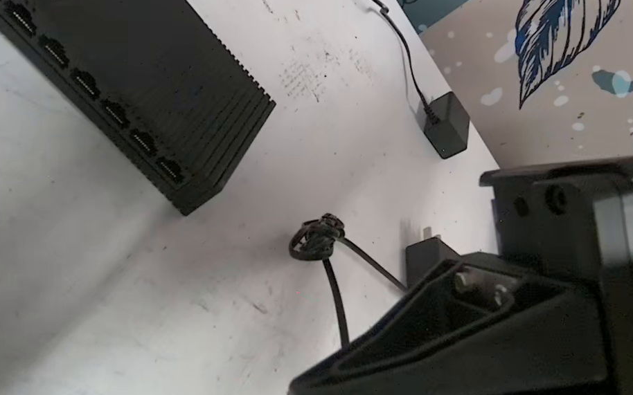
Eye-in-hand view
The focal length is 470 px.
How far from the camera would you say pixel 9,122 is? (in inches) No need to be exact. approx. 6 in
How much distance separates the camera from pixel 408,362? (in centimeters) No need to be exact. approx. 13 cm
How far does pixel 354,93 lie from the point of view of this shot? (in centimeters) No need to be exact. approx. 36 cm
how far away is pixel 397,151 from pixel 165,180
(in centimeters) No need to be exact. approx. 22 cm
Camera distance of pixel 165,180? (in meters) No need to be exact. approx. 0.19 m
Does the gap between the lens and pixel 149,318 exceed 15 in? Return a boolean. false
